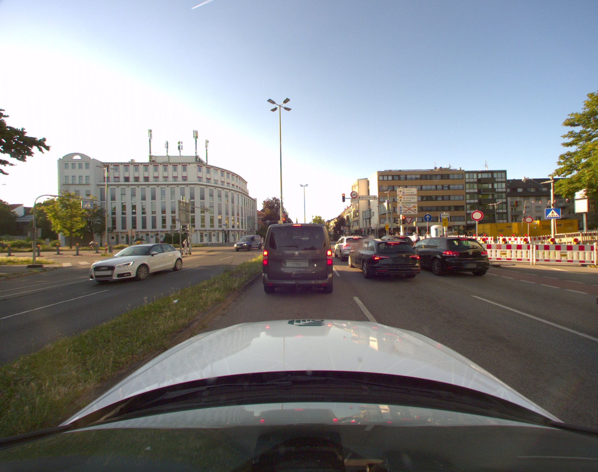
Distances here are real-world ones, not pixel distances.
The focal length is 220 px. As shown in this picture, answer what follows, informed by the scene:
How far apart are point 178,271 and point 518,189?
8459 cm

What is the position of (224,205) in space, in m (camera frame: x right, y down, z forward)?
(-22.26, -8.15, 63.46)

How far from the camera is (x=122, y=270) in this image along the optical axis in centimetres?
842

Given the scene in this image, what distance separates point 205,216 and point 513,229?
63.3 meters

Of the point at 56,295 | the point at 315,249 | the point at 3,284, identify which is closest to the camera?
the point at 315,249

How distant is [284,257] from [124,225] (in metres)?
69.6

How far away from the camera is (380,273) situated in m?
7.33

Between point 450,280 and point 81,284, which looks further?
point 81,284

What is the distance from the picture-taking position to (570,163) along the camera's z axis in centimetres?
1623

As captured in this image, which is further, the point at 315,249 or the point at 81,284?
the point at 81,284

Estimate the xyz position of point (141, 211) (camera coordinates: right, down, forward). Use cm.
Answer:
(-4102, -587, 5663)

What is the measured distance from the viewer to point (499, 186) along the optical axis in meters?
60.4

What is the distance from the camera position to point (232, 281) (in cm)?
620

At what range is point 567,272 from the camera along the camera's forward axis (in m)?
8.82

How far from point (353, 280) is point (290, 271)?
2.92 metres

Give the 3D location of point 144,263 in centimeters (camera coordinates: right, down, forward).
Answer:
(-633, 115, 894)

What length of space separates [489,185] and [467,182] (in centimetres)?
638

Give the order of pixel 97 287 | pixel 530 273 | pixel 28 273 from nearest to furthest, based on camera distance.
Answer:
pixel 97 287
pixel 530 273
pixel 28 273

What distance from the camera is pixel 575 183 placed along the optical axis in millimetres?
15344

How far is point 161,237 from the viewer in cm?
5805

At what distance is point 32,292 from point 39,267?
1370 centimetres

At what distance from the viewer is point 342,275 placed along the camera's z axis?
872 centimetres
